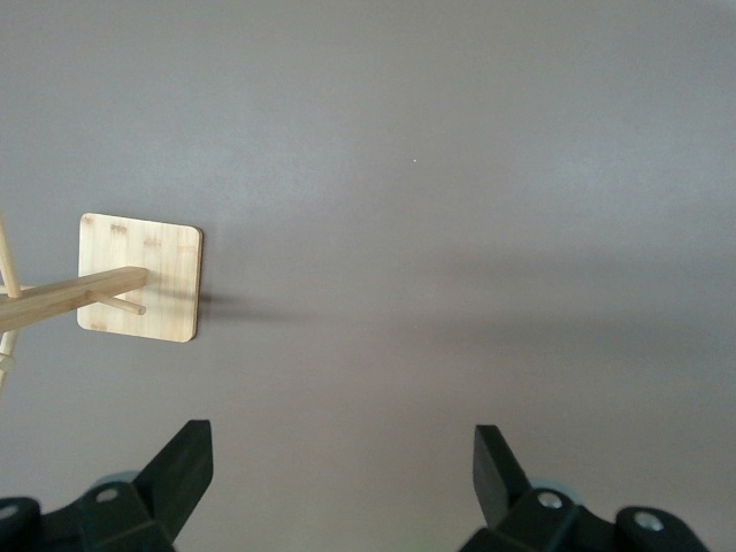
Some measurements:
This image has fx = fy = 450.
* **the surface at (194,215) depth value:** 23.4 inches
* **depth to the surface at (216,312):** 24.2 inches
* **greater camera distance (the surface at (350,301), the surface at (158,493)):** the surface at (350,301)
* **range the surface at (194,215) to the surface at (350,301):** 9.4 inches
